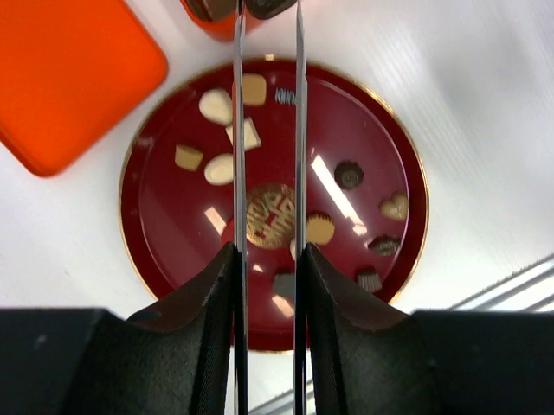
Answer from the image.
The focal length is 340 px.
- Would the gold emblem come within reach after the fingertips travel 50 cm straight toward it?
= yes
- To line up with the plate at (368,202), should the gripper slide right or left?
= right
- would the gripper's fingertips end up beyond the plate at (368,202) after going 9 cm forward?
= no
